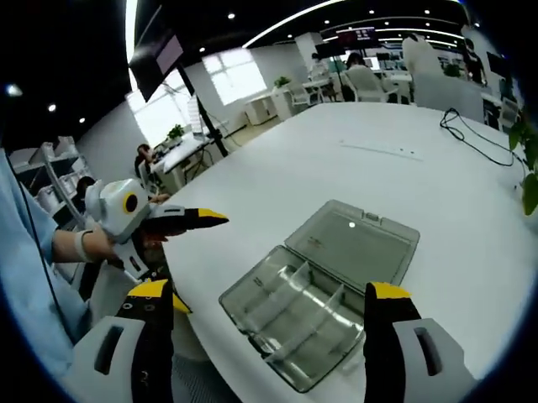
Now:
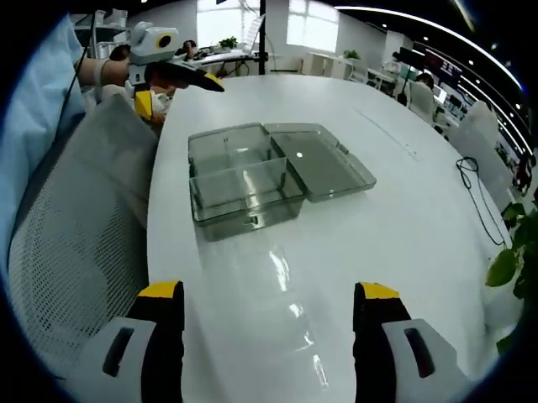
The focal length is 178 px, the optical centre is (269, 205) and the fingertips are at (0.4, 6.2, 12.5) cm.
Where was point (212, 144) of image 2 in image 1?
[251, 298]
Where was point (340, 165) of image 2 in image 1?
[378, 235]
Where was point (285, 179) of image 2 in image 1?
[345, 296]
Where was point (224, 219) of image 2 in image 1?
[324, 376]
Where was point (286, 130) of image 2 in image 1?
[306, 231]
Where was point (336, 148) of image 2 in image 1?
[363, 218]
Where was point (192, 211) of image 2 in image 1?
[293, 387]
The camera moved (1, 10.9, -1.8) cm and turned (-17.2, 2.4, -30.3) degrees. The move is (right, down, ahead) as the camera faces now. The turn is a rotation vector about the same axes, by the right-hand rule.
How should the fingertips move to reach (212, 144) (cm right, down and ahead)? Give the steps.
Match in image 1: (251, 298)
Lens distortion: too large to triangulate
Estimated depth ≈ 25.7 cm
Right of the camera ≈ -9.0 cm
Down from the camera ≈ -9.5 cm
Offset = (right, down, depth) − fingertips = (-9.0, -9.5, 25.7) − (0.4, 6.2, 12.5) = (-9.4, -15.7, 13.2) cm
Between the fingers? no
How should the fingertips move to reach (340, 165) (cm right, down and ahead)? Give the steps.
Match in image 1: (378, 235)
Lens distortion: too large to triangulate
Estimated depth ≈ 23.8 cm
Right of the camera ≈ 10.2 cm
Down from the camera ≈ -5.8 cm
Offset = (right, down, depth) − fingertips = (10.2, -5.8, 23.8) − (0.4, 6.2, 12.5) = (9.8, -12.0, 11.3) cm
Between the fingers? no
